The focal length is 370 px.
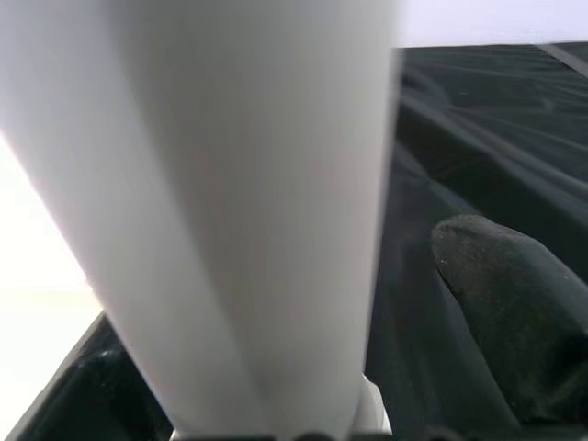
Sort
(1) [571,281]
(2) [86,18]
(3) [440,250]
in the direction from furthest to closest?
1. (3) [440,250]
2. (1) [571,281]
3. (2) [86,18]

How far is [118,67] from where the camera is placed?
47 mm

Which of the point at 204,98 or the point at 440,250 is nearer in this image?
the point at 204,98

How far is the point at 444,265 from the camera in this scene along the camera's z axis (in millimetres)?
95

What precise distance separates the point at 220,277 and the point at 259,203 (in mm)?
15

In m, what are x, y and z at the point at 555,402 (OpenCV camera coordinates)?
(0.042, 0.030, 0.060)

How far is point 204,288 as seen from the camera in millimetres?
63

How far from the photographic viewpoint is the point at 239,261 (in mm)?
61

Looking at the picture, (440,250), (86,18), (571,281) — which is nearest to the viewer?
(86,18)

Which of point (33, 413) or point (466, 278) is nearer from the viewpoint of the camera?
point (33, 413)

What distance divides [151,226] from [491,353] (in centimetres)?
6.8

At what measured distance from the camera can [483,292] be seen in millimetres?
75

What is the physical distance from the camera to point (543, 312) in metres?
0.062

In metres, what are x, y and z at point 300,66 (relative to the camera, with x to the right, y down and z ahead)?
(0.001, -0.022, 0.054)

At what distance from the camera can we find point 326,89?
0.060 m

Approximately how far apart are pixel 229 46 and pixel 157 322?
0.048 meters

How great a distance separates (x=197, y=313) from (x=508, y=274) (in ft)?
0.192

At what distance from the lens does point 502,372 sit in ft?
0.231

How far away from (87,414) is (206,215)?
0.041 meters

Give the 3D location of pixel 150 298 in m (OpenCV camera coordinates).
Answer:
(-0.026, 0.014, 0.066)

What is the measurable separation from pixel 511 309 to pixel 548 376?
1.2 cm

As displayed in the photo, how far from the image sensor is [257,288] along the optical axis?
2.53 inches

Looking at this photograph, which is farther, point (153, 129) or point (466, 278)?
point (466, 278)
